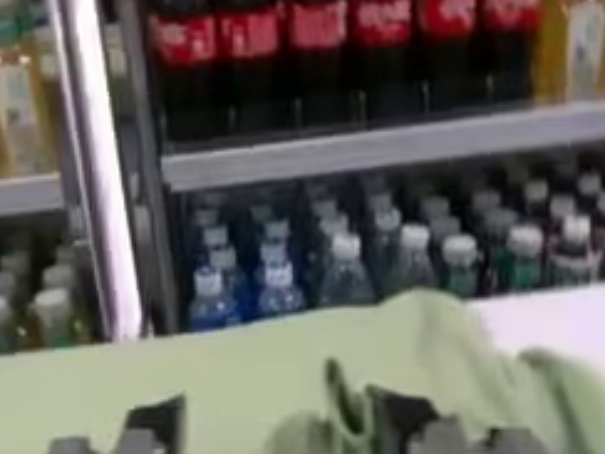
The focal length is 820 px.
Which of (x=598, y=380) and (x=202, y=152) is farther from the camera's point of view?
(x=202, y=152)

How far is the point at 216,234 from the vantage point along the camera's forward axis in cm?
104.8

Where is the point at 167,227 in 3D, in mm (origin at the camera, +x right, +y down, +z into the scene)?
(-143, 0, 859)

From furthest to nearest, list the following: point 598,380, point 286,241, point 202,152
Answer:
point 286,241
point 202,152
point 598,380

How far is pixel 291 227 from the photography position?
1.07 meters

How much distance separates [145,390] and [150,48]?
57.5cm

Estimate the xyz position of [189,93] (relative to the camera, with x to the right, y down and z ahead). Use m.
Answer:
(-0.121, -0.142, 0.871)

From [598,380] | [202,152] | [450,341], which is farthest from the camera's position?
[202,152]

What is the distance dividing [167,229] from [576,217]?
0.50 m

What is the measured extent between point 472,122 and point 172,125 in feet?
1.05

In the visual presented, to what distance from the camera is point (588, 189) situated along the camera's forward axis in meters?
1.07

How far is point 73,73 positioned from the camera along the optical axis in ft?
2.42

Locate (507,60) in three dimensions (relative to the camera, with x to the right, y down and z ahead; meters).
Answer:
(0.223, -0.182, 0.917)

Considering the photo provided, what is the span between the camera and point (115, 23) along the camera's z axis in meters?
0.77

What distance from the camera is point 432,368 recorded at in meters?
0.35

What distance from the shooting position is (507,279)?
0.98 metres

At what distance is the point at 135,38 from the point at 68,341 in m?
0.36

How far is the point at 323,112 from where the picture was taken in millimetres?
902

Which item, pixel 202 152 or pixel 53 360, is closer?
pixel 53 360

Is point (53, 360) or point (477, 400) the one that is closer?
point (477, 400)

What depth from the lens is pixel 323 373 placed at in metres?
0.35

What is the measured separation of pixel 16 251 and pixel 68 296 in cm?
16.7

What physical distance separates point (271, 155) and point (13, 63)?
0.925 ft
